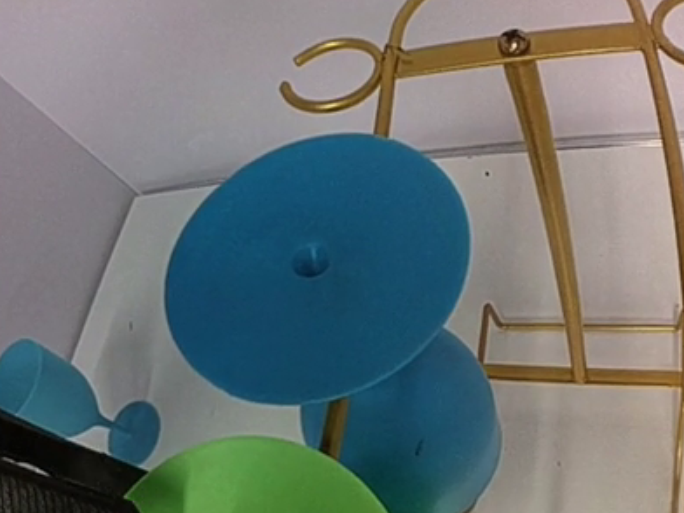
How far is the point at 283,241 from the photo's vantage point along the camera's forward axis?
0.484ft

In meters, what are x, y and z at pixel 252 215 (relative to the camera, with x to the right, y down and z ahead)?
(-0.023, -0.011, 0.153)

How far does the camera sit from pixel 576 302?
289 mm

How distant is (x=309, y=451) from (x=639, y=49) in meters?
0.14

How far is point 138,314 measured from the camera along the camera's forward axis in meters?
0.68

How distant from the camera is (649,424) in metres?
0.39

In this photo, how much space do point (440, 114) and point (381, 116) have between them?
430 millimetres

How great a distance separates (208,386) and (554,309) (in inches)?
13.28

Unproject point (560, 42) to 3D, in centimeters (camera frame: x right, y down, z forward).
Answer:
(6.3, -6.2, 15.7)

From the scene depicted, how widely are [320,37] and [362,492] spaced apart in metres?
0.48

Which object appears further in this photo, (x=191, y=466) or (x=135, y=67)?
(x=135, y=67)

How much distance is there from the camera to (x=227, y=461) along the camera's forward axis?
120mm

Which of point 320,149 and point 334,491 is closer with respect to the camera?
point 334,491

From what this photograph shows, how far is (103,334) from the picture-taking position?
2.274 feet

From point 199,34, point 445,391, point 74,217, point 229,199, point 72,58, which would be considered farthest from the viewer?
point 74,217

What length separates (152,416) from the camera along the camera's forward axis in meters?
0.59

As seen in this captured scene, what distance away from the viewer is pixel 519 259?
1.658 ft

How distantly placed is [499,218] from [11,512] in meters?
0.49

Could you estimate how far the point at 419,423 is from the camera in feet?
0.65

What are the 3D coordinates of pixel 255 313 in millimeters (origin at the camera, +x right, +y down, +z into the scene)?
(-20, 13, 137)

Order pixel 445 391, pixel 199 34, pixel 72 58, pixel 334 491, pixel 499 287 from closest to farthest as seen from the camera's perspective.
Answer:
pixel 334 491 → pixel 445 391 → pixel 499 287 → pixel 199 34 → pixel 72 58

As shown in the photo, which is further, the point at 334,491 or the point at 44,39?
the point at 44,39

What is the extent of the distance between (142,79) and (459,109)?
33.4 cm
